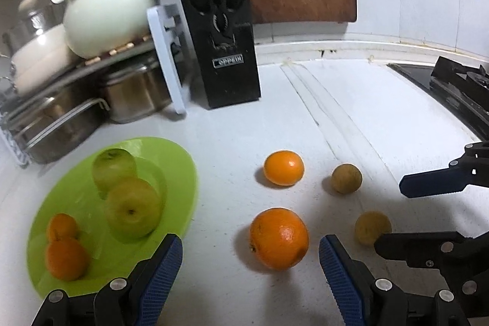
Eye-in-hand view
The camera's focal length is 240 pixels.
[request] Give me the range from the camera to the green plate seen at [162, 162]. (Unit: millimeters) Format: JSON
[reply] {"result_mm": 242}
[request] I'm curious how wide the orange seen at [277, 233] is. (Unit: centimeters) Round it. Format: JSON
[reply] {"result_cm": 4}
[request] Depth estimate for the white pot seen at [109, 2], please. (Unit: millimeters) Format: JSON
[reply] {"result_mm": 197}
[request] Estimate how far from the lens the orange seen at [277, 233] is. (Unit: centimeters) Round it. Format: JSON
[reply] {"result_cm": 14}
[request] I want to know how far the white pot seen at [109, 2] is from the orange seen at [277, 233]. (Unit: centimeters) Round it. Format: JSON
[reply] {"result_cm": 32}
